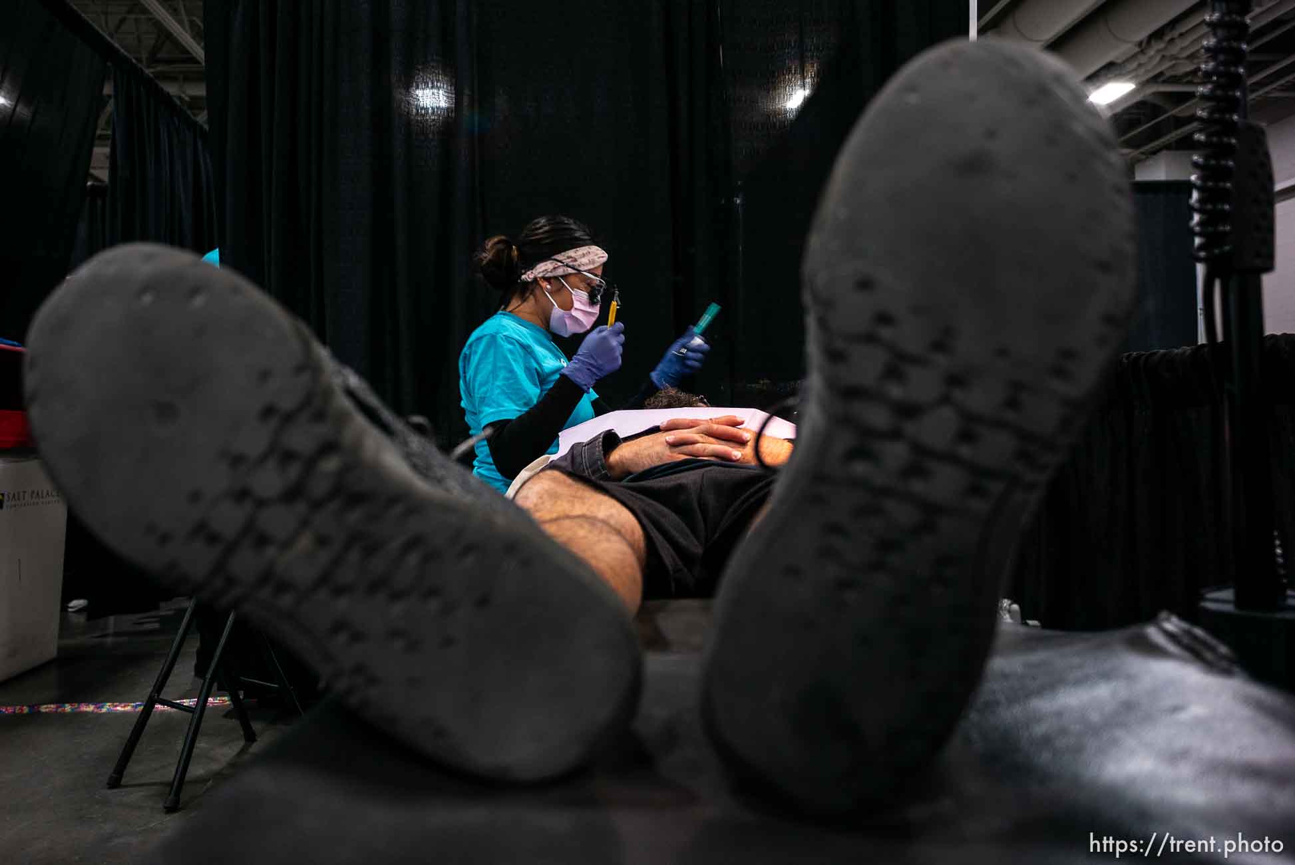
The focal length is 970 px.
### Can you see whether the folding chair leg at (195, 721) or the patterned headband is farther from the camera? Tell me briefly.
the patterned headband

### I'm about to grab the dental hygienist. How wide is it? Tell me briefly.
Roughly 0.48 meters.

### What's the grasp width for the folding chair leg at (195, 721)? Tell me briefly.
Probably around 0.02 meters.

